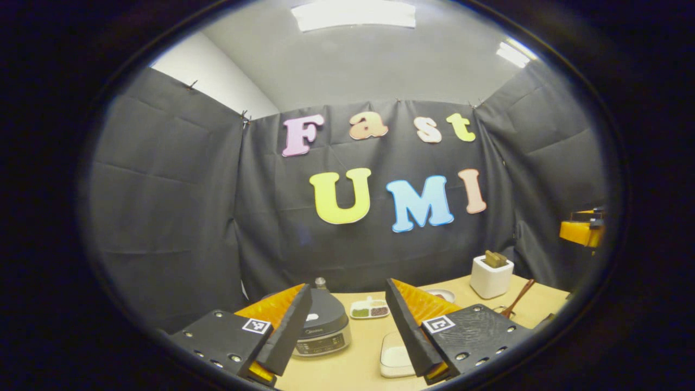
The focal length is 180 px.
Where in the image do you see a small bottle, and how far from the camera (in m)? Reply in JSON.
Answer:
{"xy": [321, 282], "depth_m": 0.626}

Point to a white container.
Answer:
(395, 355)

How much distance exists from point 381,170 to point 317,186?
1.276ft

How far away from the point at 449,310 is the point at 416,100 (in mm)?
1527

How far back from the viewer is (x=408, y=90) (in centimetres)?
233.2

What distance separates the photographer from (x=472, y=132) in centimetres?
100.8

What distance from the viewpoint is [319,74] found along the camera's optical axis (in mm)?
2065

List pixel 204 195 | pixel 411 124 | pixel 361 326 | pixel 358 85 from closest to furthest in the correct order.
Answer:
1. pixel 361 326
2. pixel 204 195
3. pixel 411 124
4. pixel 358 85

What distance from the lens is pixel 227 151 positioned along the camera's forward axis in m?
0.986

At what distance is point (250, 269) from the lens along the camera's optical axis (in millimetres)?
909

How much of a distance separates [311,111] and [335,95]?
6.489 feet

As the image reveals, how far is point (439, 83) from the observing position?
6.478ft

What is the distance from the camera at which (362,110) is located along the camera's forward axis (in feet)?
3.700

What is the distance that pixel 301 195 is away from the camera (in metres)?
0.996

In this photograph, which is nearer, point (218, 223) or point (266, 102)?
point (218, 223)

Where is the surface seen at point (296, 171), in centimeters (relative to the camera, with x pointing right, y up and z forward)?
(-31.9, 18.4, 103.7)

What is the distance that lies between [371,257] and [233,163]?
3.847 feet

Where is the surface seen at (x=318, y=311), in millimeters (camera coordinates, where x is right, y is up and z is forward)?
(-73, -321, 339)

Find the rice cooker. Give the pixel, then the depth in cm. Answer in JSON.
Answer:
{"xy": [325, 326], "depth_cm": 27.7}

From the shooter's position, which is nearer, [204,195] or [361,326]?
[361,326]
